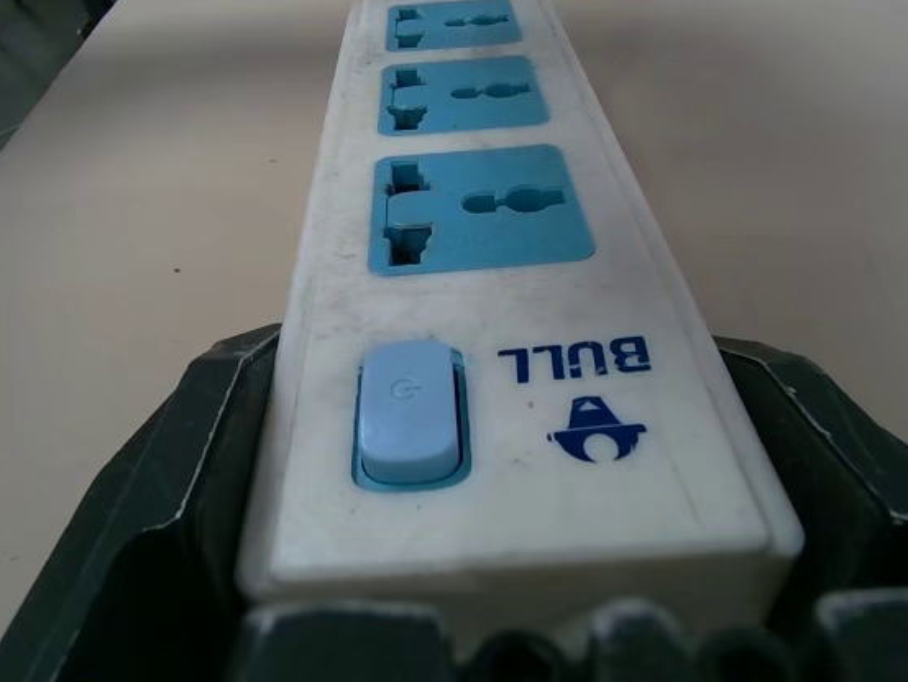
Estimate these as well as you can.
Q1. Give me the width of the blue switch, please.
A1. 1 cm

